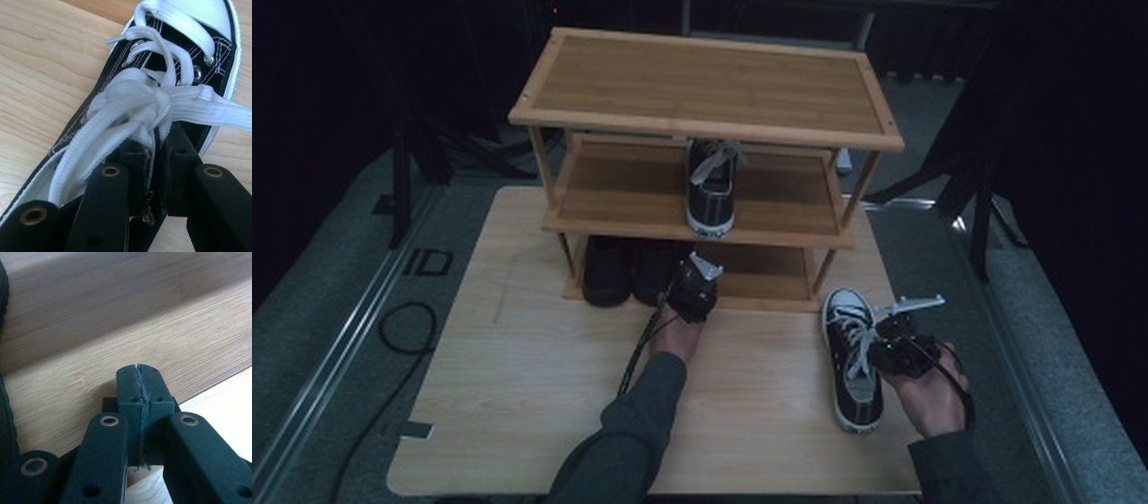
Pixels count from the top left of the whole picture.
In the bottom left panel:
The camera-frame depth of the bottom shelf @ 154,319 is 0.15 metres.
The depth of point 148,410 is 0.08 metres.
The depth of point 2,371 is 0.12 metres.
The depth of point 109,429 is 0.07 metres.
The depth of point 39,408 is 0.11 metres.
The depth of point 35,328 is 0.14 metres.
